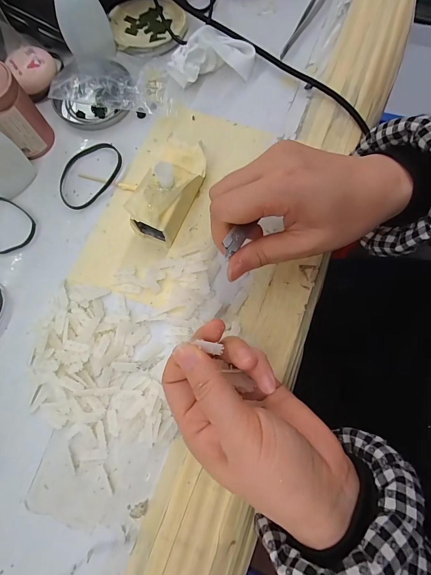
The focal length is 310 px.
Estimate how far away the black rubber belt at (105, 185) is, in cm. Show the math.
Endpoints: (61, 200), (115, 147)
Real size ≈ 7.0 cm
Apparent size = √((115 - 61)² + (200 - 147)²) = 76 px
Distance = focal length × real size / apparent size = 310 × 7.0 / 76 = 28.6 cm
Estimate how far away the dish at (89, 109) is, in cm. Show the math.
Endpoints: (53, 81), (130, 81)
Real size ≈ 7.5 cm
Apparent size = 130 - 53 = 77 px
Distance = focal length × real size / apparent size = 310 × 7.5 / 77 = 30.2 cm
